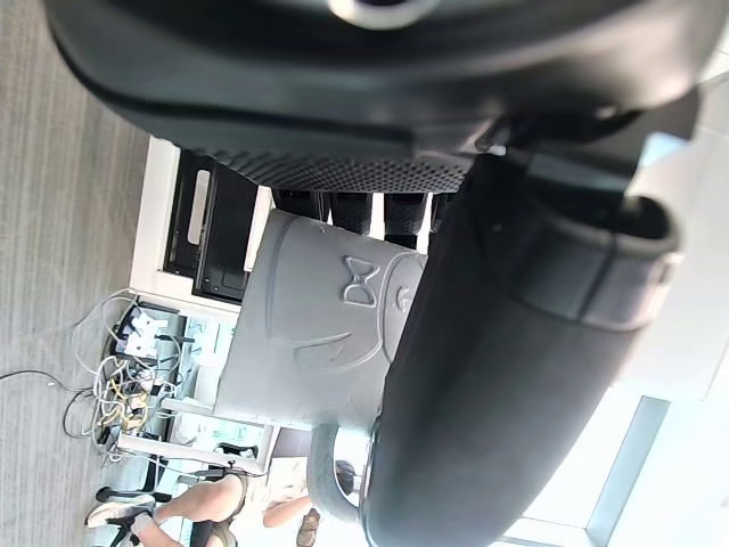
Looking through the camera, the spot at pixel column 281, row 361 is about 9.9cm away.
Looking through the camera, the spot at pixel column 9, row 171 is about 84.3cm away.
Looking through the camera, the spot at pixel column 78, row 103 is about 98.9cm away.
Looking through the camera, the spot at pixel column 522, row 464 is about 5.9cm away.
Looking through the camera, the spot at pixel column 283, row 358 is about 9.9cm away.
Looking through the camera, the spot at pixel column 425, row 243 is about 14.0cm away.
